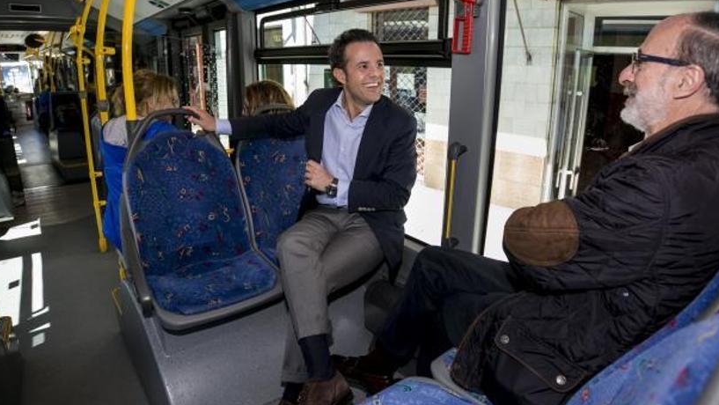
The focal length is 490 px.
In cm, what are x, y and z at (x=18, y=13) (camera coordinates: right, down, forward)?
(-446, -248, 639)

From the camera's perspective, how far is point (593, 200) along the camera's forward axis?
1197mm

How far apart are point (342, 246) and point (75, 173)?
5892 mm

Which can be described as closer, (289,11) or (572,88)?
(572,88)

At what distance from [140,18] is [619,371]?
7.11m

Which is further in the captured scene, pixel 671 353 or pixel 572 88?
pixel 572 88

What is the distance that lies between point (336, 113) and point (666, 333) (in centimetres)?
173

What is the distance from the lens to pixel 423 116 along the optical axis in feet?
9.14

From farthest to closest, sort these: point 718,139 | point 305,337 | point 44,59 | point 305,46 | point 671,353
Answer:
1. point 44,59
2. point 305,46
3. point 305,337
4. point 718,139
5. point 671,353

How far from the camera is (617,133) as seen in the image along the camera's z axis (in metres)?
2.01

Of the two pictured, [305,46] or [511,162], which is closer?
[511,162]

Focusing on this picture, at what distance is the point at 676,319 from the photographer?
103 cm

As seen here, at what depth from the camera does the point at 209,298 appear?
210 centimetres

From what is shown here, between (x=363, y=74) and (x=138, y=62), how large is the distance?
650 cm

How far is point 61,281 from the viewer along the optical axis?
365 centimetres

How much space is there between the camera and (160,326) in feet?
6.93

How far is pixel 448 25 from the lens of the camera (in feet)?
7.75

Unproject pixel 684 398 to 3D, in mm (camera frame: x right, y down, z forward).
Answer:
(311, 187, 464)

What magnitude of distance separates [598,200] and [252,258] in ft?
5.84

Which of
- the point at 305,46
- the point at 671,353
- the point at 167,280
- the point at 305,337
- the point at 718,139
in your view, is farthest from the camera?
the point at 305,46

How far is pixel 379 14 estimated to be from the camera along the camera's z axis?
284cm

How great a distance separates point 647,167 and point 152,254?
2060mm

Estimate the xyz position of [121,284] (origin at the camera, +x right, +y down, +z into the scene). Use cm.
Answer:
(-128, 44, 262)
